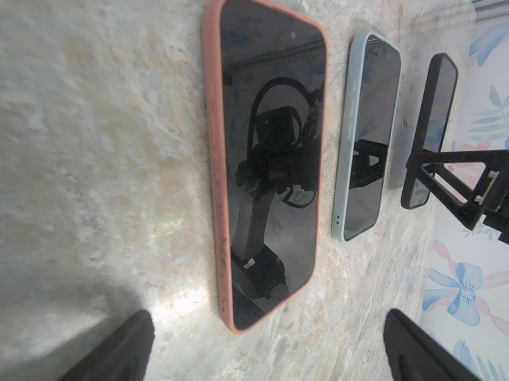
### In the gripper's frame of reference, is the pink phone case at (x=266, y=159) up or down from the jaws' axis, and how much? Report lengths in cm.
Up by 4.6 cm.

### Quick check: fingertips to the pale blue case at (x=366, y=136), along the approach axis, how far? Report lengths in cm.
Around 12.2 cm.

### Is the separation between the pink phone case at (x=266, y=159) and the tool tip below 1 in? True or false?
False.

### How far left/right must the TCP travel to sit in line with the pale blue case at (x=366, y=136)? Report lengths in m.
Right by 0.079 m.

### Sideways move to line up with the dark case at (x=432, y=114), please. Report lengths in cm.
Right by 16.8 cm.

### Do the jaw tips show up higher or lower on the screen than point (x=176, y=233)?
Lower.

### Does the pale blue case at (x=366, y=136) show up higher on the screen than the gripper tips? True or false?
True.

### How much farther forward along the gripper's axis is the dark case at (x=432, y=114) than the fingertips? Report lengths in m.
Around 0.181 m.

